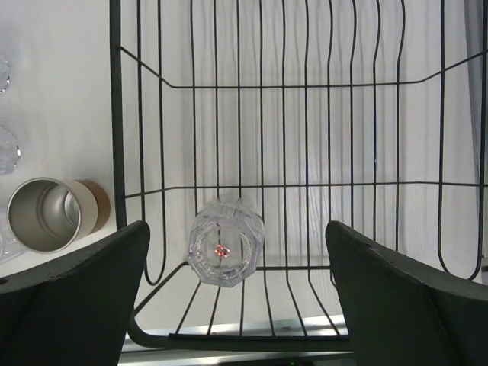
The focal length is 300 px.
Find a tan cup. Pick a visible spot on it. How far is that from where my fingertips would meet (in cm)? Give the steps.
Where the fingertips would meet: pixel (236, 226), depth ≈ 14.9 cm
Tan cup: pixel (51, 213), depth ≈ 34.4 cm
Ahead = object depth - fingertip depth = 34.4 - 14.9 = 19.5 cm
Right of the fingertips ≈ -22.0 cm
Down from the fingertips ≈ 1.2 cm
Straight-line distance = √(ahead² + right² + down²) = √(19.5² + (-22.0)² + 1.2²) = 29.4 cm
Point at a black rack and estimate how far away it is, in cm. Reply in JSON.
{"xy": [239, 342], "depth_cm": 22.1}
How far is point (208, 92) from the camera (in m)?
0.368
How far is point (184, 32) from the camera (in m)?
0.366
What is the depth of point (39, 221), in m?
0.331
